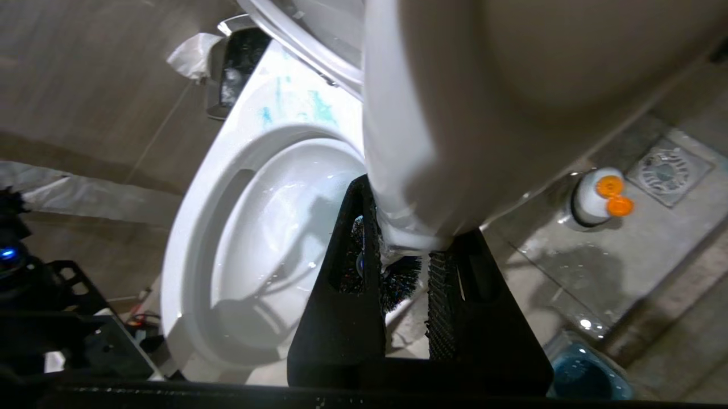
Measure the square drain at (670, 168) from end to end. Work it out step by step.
True span: about 10.3 cm
Edge pixels: (651, 195), (685, 149)
Span in pixels = sqrt((685 - 651)^2 + (195 - 149)^2) = 57 px
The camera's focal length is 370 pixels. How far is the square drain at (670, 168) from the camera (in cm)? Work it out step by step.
Depth = focal length * true span / span in pixels = 370 * 10.3 / 57 = 66.9 cm
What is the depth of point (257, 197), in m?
0.622
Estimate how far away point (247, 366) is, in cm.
51.3
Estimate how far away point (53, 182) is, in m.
0.638
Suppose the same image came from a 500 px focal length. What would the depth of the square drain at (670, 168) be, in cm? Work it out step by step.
Depth = focal length * true span / span in pixels = 500 * 10.3 / 57 = 90.4 cm
